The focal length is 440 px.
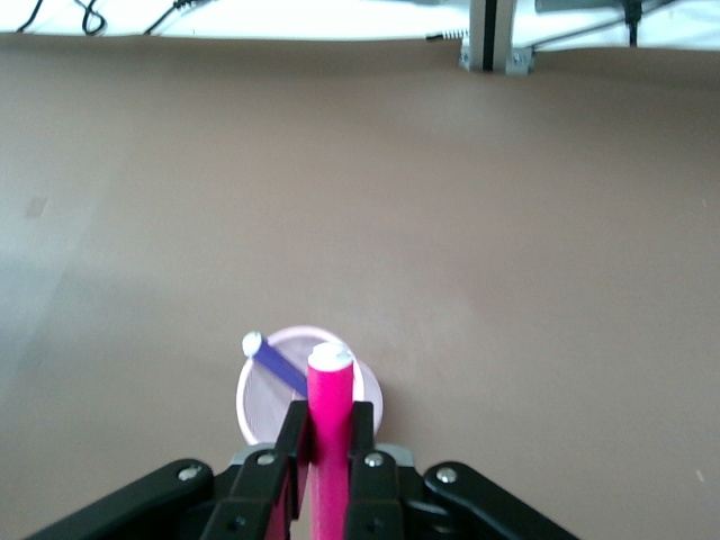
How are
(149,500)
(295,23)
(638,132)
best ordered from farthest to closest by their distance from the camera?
(295,23) > (638,132) > (149,500)

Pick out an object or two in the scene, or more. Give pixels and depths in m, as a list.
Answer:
- purple pen [276,362]: 0.306 m
- holder [254,406]: 0.308 m
- magenta pen [331,388]: 0.141 m

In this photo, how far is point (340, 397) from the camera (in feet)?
0.467

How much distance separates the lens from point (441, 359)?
375mm

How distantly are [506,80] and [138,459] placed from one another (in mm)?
528

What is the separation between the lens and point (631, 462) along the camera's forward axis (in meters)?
0.319

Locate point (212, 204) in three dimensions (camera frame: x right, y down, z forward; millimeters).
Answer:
(-170, -76, 491)

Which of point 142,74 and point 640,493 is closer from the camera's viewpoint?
point 640,493

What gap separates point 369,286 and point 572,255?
183mm

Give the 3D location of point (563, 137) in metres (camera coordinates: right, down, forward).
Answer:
(0.197, -0.132, 0.425)

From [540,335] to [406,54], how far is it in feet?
1.158

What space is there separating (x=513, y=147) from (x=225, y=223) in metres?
0.313

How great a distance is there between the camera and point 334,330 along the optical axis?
0.406 metres

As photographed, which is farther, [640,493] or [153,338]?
[153,338]

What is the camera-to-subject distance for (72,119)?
1.969ft

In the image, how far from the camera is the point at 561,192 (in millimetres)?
405

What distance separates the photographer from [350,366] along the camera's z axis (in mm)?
144

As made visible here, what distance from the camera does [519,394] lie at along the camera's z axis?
0.352 m
